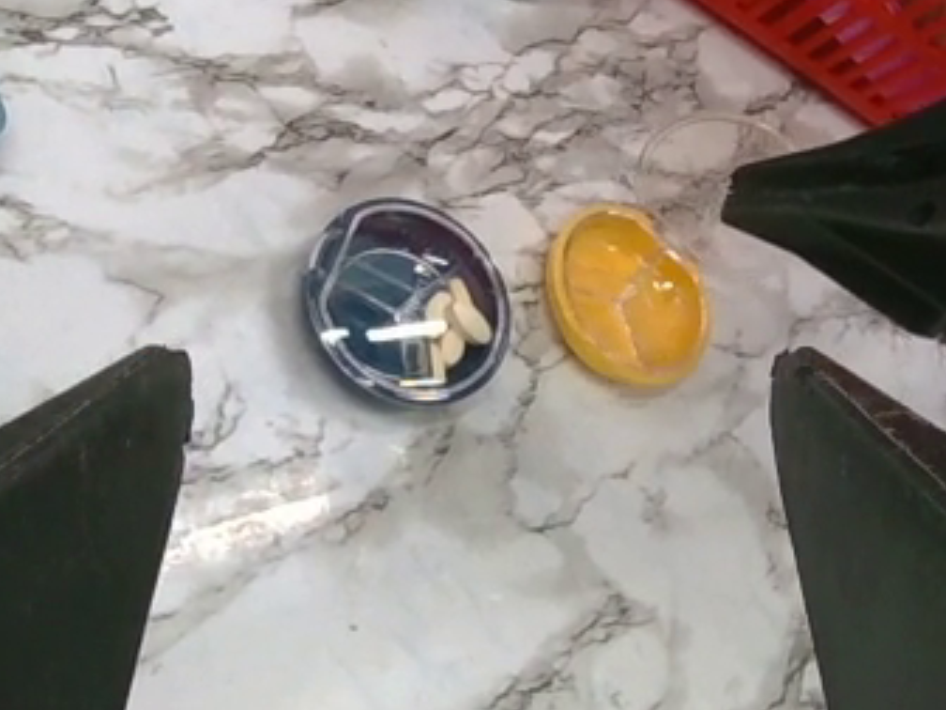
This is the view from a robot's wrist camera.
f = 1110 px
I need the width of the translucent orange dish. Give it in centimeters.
7.4 centimetres

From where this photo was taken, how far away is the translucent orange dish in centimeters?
43.8 centimetres

